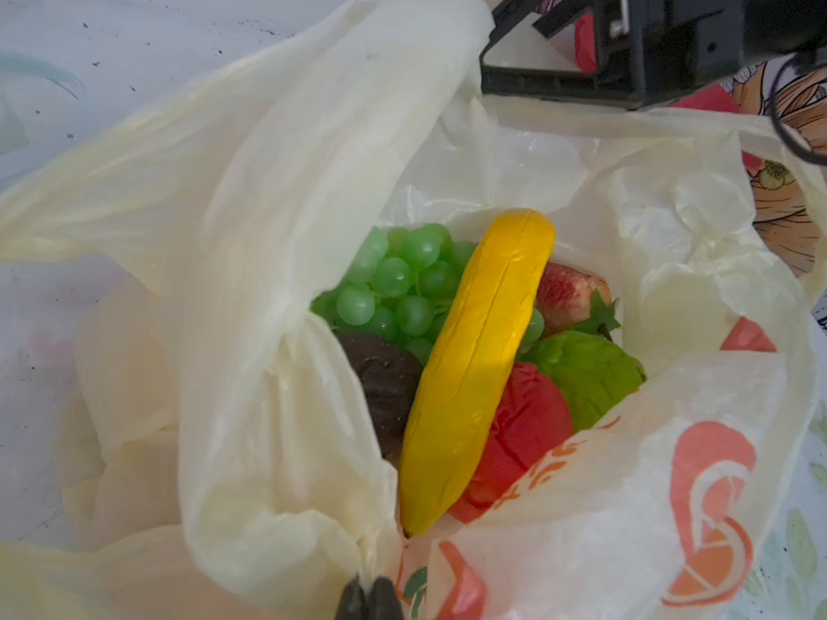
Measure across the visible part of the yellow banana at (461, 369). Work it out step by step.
Physical size ≈ 3.2 cm
Edge pixels: (429, 358), (505, 385)
Apparent size = √((505 − 429)² + (385 − 358)²) = 81 px
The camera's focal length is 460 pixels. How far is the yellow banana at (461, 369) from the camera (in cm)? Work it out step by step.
Depth = focal length × physical size ÷ apparent size = 460 × 3.2 ÷ 81 = 18.2 cm
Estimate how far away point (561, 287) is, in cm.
25.5
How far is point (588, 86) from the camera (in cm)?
17.9
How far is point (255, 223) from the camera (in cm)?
8.2
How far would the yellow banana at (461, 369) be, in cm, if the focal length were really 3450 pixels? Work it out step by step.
Depth = focal length × physical size ÷ apparent size = 3450 × 3.2 ÷ 81 = 136.3 cm
